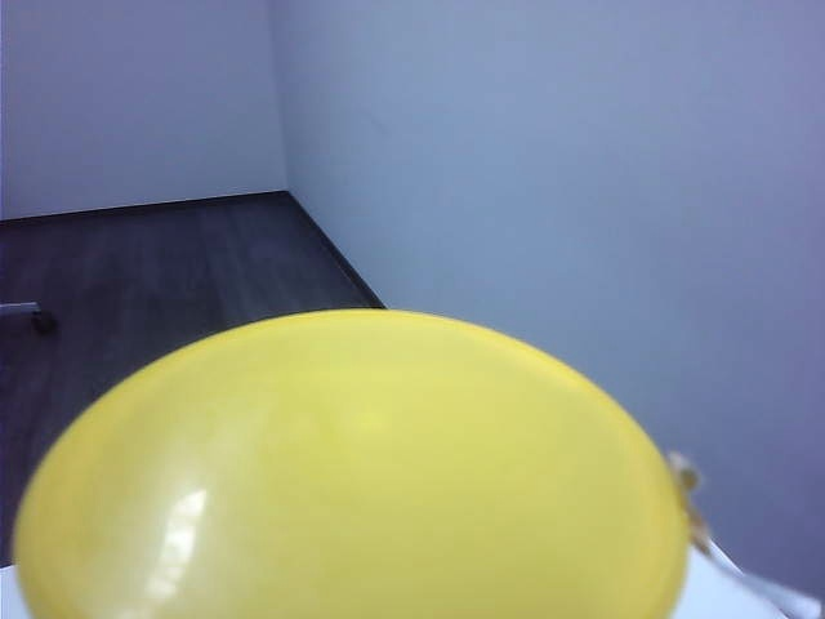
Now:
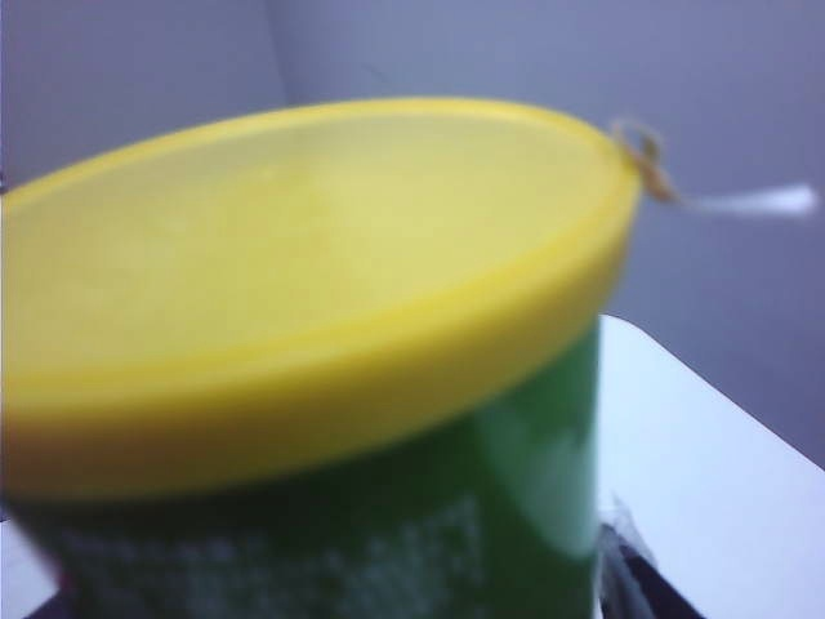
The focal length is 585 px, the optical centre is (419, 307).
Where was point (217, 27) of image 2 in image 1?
[220, 58]
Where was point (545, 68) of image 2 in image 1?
[537, 150]
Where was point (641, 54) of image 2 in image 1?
[629, 153]
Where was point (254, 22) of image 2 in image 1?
[258, 58]
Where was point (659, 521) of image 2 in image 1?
out of view
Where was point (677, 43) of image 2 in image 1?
[664, 148]
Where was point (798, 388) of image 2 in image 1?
[754, 492]
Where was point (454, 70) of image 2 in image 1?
[449, 136]
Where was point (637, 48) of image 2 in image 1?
[626, 146]
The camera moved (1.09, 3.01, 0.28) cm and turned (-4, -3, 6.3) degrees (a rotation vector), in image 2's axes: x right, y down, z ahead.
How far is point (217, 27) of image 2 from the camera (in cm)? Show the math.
In image 1: (220, 58)
Lens distortion: small
With the camera's turn undone = (220, 58) rotated by (4, 3, -6.3) degrees = (219, 36)
Parallax in y = 36 - 27 = 9 px, too small to triangulate
Depth ≈ 231.8 cm
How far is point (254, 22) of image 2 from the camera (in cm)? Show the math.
In image 1: (258, 58)
Lens distortion: small
With the camera's turn undone = (258, 58) rotated by (4, 3, -6.3) degrees = (257, 30)
Parallax in y = 30 - 22 = 8 px, too small to triangulate
Depth ≈ 238.6 cm
